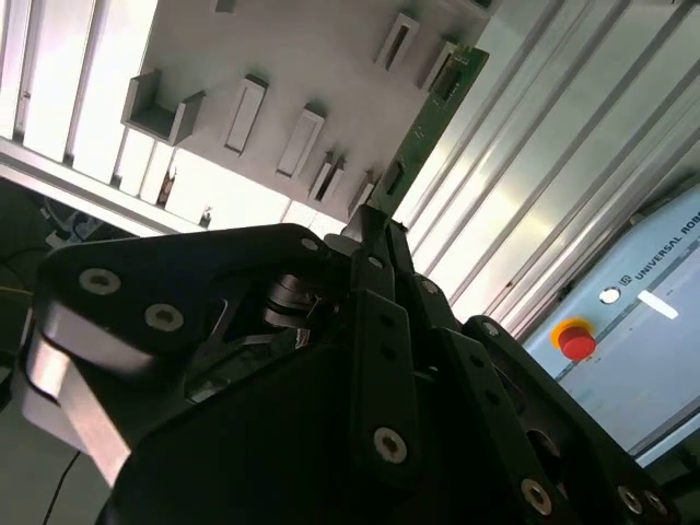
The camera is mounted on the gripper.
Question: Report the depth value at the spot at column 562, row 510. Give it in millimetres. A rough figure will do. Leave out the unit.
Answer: 66

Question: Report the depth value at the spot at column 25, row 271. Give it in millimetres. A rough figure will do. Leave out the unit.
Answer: 1385

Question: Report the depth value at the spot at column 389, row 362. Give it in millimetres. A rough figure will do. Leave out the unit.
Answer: 83

